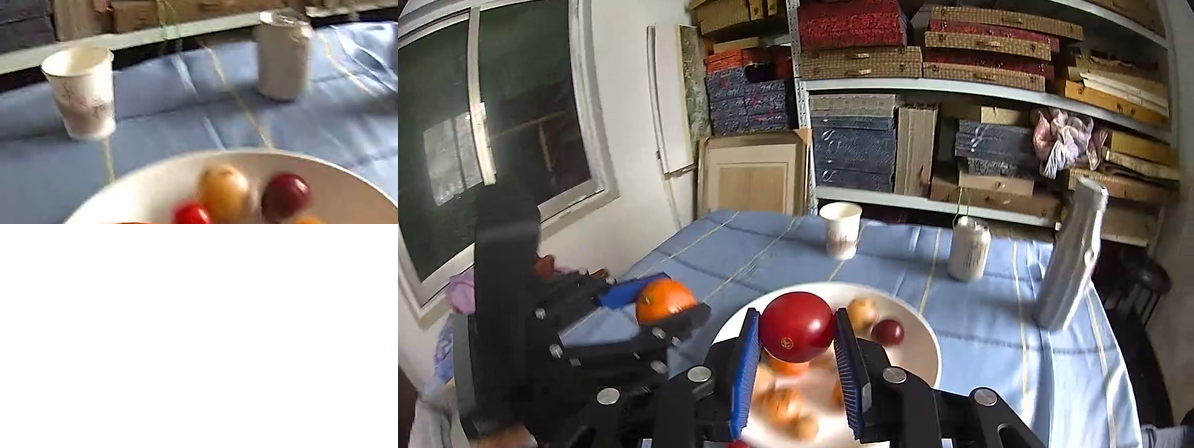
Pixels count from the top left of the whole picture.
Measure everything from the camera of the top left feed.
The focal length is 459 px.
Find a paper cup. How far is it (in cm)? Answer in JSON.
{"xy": [79, 91], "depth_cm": 45.4}
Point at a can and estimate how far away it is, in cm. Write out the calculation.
Position in the image: (283, 57)
Edges: (283, 9), (283, 101)
Span in pixels = 101 - 9 = 92 px
Real span ~ 10.3 cm
Depth = focal length * real span / span in pixels = 459 * 10.3 / 92 = 51.4 cm
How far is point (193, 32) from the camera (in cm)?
133.8
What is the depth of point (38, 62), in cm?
134.9
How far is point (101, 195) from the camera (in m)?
0.350
